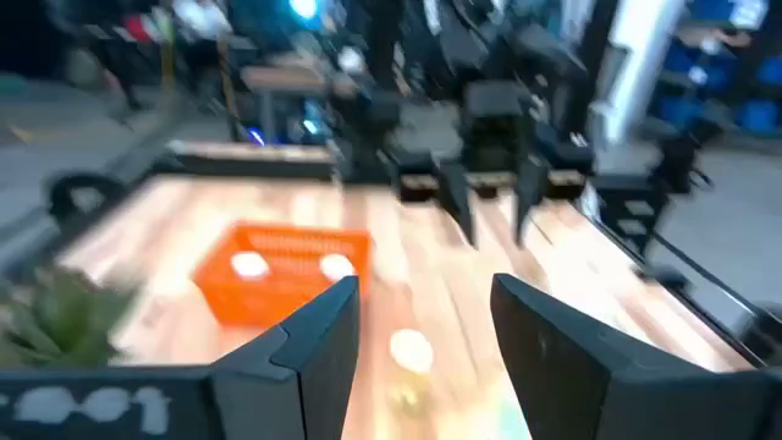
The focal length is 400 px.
Moving the orange basket located at (253,300) the least distance sideways to touch a side border, which border, right or left, would it touch?
left

Would at least one of these be false in the camera view: 'the plant located at (66,312) is right of the gripper', 'the gripper is left of the plant located at (66,312)'?
yes

The plant located at (66,312) would end up on which side, left or right, if the picture were turned through 180°?
right

If the image is split into two equal columns numbered 0 and 1 from the right, which holds the orange basket located at (253,300), column 0 or column 1?
column 1

